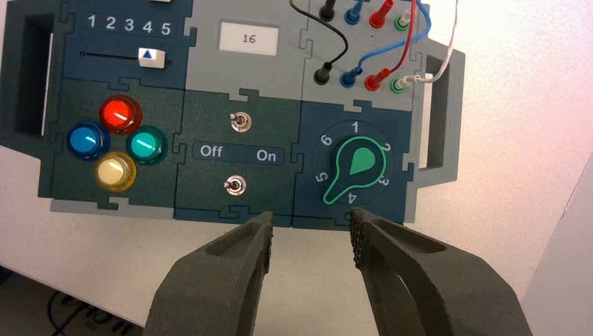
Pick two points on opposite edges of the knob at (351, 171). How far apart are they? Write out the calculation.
True size ≈ 3.7 cm
Endpoints: (340, 146), (359, 188)
Apparent size = sqrt((359 - 340)^2 + (188 - 146)^2) = 46 px
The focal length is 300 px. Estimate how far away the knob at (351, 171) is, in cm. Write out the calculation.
Distance = focal length * true size / apparent size = 300 * 3.7 / 46 = 24.1 cm
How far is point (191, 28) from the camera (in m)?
0.248
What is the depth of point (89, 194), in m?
0.241
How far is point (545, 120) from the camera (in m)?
0.365
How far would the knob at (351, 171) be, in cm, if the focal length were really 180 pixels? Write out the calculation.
Distance = focal length * true size / apparent size = 180 * 3.7 / 46 = 14.5 cm
